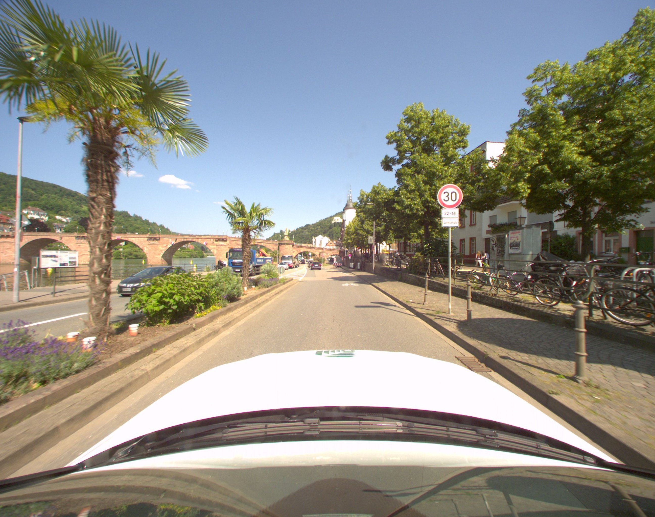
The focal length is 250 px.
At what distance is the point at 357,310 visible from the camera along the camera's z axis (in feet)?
23.6

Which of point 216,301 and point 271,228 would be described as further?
point 271,228

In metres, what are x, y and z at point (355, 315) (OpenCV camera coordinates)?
(0.62, 1.54, 6.59)

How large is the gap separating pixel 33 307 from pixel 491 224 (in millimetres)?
33616

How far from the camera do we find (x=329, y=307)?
25.2ft

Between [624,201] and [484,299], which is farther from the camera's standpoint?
[624,201]

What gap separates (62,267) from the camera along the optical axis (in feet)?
48.8

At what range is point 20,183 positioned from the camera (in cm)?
964

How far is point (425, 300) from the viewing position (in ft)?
24.1

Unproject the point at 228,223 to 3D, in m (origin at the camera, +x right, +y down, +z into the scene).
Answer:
(-4.53, -1.47, 10.75)

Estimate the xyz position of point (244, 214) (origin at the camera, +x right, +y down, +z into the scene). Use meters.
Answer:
(-3.65, -1.77, 10.22)

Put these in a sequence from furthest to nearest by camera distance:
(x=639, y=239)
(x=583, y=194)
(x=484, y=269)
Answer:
(x=639, y=239) → (x=583, y=194) → (x=484, y=269)

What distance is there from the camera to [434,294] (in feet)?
30.6

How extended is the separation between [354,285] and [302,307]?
6881 millimetres

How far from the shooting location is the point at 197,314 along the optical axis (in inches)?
234

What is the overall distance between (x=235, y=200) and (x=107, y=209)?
6303 millimetres

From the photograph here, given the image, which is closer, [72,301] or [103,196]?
[103,196]

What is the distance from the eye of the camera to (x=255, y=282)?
12.8m

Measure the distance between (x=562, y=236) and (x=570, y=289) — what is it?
19.9 meters

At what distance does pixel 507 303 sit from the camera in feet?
20.7

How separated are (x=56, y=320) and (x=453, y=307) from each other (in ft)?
36.6

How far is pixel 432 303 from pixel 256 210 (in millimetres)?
7599

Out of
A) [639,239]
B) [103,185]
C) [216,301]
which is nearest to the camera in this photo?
[103,185]
